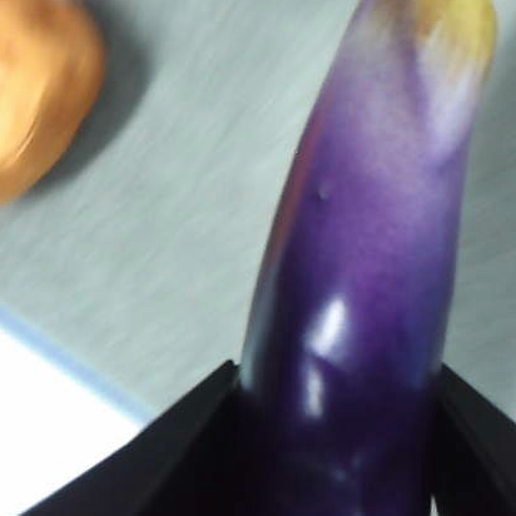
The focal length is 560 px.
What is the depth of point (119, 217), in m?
0.245
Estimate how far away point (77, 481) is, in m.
0.075
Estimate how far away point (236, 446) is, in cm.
9.6
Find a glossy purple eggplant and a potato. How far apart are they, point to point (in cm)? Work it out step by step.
Glossy purple eggplant: at (378, 254), depth ≈ 8.4 cm
Potato: at (4, 90), depth ≈ 19.7 cm
Difference across the image ≈ 13.1 cm
Depth difference = 19.7 - 8.4 = 11.3 cm
Total distance = √(difference across the image² + depth difference²) = √(13.1² + 11.3²) = 17.3 cm
